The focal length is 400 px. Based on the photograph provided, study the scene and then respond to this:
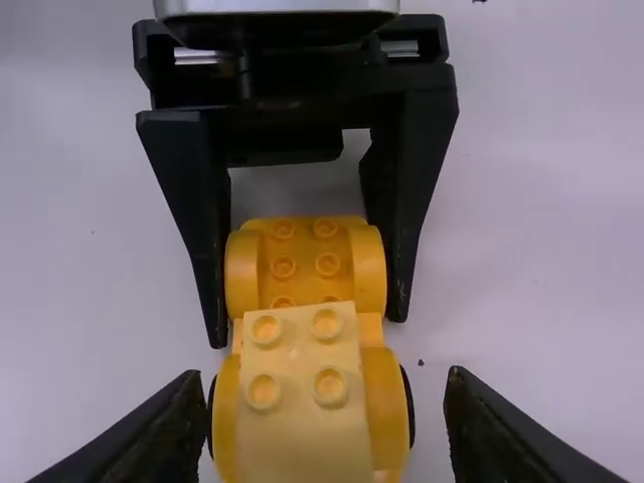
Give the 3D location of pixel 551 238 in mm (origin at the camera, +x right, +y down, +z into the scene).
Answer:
(101, -3, 174)

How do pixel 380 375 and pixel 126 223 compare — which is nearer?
pixel 380 375

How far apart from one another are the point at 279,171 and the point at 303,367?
0.376ft

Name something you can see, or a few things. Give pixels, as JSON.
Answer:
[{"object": "black wheel", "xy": [411, 411]}]

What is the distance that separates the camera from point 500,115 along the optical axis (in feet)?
0.704

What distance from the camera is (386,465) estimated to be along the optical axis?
0.106 m

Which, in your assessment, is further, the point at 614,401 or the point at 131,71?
the point at 131,71

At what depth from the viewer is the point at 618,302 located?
0.158 metres

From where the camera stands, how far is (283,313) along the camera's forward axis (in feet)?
0.373

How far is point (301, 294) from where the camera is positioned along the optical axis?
136 millimetres

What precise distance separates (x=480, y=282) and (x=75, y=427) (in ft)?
0.531

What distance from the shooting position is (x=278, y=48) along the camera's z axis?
0.368ft

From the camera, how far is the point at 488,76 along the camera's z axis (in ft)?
0.759

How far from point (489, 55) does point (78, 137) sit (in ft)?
0.797

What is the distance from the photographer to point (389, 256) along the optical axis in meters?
0.141

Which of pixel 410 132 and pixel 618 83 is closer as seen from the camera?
pixel 410 132

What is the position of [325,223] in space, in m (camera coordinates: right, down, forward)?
(0.001, -0.008, 0.145)

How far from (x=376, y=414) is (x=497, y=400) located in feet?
0.137
